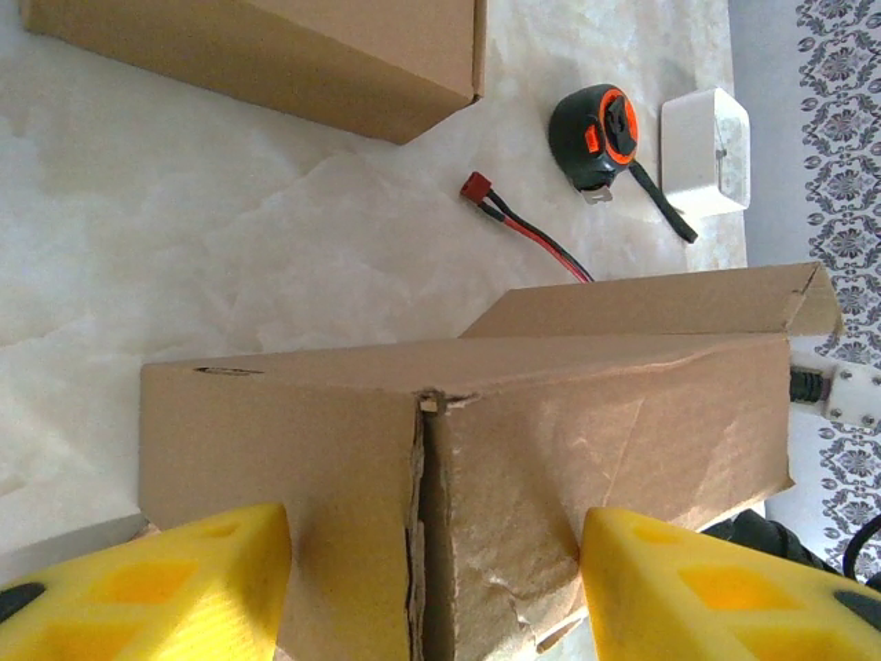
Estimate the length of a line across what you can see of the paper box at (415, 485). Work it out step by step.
Real span: about 20.7 cm
Opposite edges: (147, 514), (785, 446)
Span in the image = sqrt((785 - 147)^2 + (514 - 446)^2) = 642 px
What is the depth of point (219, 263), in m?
0.204
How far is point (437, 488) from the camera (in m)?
0.078
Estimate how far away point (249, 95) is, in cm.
20.6
